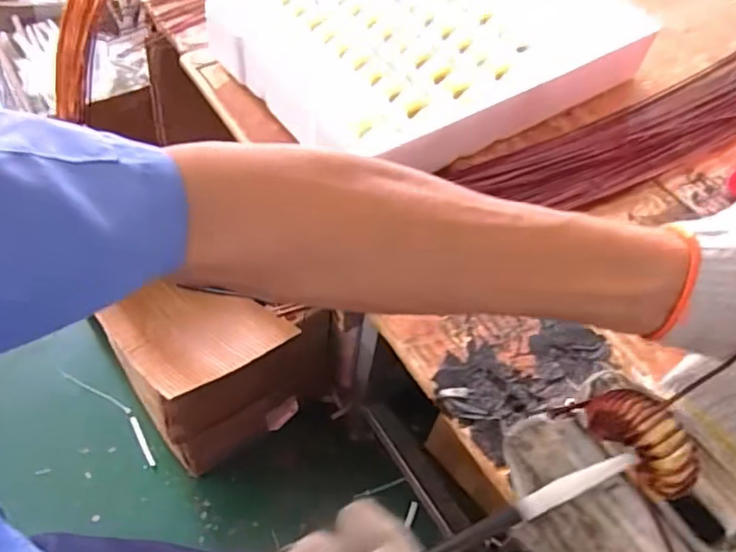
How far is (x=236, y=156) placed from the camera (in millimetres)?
295

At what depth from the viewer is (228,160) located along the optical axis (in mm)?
293

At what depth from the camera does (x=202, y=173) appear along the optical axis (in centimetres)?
29.0

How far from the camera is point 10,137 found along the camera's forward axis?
0.245 meters

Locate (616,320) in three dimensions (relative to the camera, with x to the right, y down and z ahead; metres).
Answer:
(0.125, 0.022, 0.320)

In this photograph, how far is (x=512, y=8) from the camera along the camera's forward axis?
69.3cm

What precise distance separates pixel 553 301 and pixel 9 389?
1242 millimetres

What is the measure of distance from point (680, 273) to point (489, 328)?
217 mm

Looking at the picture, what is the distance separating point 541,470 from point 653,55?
64.0 centimetres

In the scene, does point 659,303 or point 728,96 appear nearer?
point 659,303

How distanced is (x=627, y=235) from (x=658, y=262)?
1.9cm

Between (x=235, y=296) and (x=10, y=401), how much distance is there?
0.557m

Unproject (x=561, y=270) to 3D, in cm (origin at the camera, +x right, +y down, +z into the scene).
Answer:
(9.3, -0.3, 30.6)

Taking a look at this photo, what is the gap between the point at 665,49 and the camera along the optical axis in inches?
30.84

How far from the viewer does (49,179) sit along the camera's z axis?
244 millimetres

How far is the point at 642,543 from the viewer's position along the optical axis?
0.971 ft

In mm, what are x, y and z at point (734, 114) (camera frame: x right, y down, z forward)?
(395, -176, 696)

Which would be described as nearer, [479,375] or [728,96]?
[479,375]

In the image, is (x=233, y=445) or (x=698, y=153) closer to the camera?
(x=698, y=153)

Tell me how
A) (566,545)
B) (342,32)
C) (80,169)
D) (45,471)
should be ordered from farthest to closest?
(45,471) > (342,32) > (566,545) > (80,169)

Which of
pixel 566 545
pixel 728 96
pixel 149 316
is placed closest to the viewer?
pixel 566 545

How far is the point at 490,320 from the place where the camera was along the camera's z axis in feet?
1.693

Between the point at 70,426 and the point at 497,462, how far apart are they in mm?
1019
